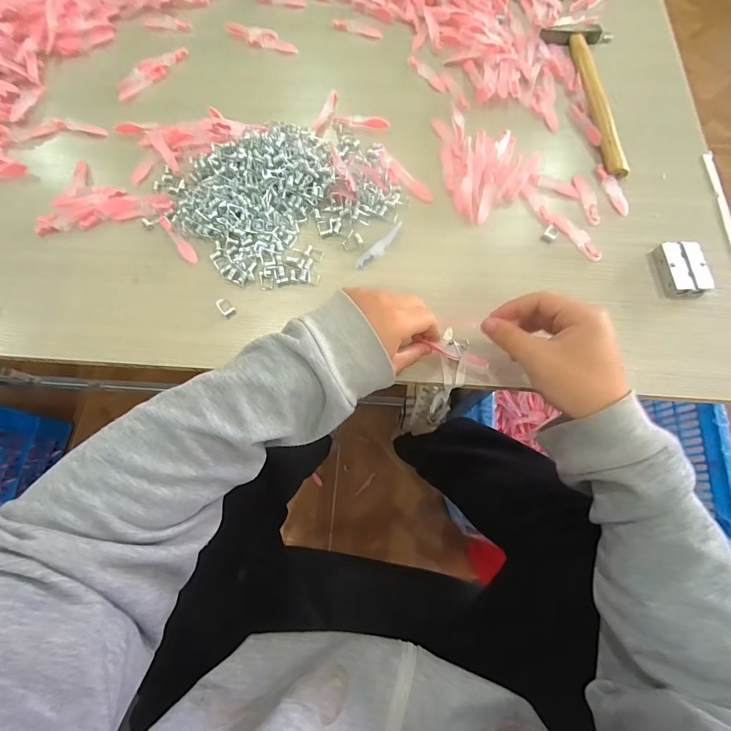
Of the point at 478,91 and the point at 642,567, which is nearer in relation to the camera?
the point at 642,567

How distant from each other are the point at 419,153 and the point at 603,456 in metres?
0.43

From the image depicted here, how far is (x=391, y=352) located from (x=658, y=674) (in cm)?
32.4

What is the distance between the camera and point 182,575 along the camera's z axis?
31.0 centimetres

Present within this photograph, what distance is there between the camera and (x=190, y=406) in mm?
290

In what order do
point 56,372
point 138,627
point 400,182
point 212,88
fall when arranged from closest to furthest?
1. point 138,627
2. point 400,182
3. point 212,88
4. point 56,372

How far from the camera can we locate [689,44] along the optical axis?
183.3 centimetres

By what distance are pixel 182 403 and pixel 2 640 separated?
16.0 cm

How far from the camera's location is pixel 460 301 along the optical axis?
1.414 ft

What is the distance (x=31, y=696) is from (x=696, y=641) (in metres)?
0.43

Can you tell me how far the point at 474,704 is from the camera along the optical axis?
333 mm

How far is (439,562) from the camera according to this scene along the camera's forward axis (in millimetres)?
1032

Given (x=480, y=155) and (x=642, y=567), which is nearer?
(x=642, y=567)

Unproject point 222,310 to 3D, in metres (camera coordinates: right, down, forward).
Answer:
(-0.163, -0.063, 0.420)

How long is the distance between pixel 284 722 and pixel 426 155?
1.950ft

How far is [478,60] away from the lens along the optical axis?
545mm

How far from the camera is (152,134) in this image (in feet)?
1.65

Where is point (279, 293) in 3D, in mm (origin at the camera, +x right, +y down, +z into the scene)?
(-99, -83, 427)

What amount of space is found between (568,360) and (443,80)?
1.587ft

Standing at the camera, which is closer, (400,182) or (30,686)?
(30,686)

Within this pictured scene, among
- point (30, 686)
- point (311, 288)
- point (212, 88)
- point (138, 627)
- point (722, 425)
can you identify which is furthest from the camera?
point (722, 425)

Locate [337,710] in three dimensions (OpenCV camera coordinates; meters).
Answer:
(-0.022, 0.269, 0.289)

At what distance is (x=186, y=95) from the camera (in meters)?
0.55
